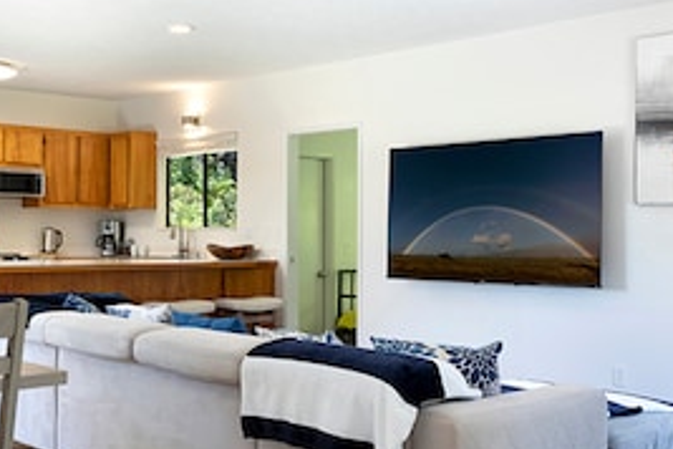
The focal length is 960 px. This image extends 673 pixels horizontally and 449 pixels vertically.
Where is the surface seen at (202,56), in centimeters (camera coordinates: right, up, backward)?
(-100, 125, -710)

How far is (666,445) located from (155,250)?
6185mm

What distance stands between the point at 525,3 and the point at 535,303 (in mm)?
1883

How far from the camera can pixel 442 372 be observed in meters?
2.95

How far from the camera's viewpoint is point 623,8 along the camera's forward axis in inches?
227

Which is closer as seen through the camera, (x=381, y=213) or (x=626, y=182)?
(x=626, y=182)

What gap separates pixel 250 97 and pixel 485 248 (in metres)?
2.71

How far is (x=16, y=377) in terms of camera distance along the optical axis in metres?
2.32

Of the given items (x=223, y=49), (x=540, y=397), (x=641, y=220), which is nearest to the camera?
(x=540, y=397)

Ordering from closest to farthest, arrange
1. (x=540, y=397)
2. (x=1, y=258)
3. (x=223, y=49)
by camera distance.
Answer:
1. (x=540, y=397)
2. (x=223, y=49)
3. (x=1, y=258)

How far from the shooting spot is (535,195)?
6103 mm

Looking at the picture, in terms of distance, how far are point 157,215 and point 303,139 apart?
5.13 feet

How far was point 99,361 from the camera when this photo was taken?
4045 millimetres

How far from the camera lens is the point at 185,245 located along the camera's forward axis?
8.76 metres

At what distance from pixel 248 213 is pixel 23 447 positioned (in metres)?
3.51

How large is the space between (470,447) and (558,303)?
11.3ft

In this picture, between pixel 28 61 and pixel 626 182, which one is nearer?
pixel 626 182

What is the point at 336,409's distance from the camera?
2.96m

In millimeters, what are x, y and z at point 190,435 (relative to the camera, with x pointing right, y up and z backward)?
(-556, -795, -3621)

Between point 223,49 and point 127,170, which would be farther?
point 127,170

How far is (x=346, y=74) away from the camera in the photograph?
7.36 m

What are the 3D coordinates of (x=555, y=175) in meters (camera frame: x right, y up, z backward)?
(1.32, 0.30, -6.01)

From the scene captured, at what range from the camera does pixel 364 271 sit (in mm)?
7225
